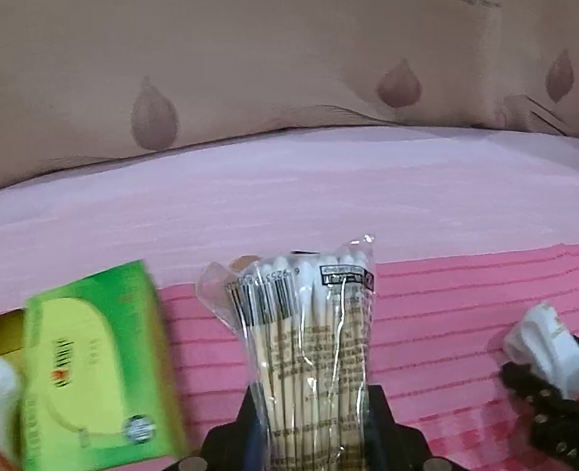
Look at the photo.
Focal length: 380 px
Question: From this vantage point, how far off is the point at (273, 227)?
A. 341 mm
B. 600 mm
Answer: A

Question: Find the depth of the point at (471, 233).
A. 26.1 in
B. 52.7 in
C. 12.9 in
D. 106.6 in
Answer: C

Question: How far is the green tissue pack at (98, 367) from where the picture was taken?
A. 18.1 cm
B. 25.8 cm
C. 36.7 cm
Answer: A

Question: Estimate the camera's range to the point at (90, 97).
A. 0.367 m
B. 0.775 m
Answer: A

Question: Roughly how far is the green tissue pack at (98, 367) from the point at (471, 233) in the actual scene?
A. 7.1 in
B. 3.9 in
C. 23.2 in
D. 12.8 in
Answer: D

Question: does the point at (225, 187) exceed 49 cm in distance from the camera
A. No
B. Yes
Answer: A

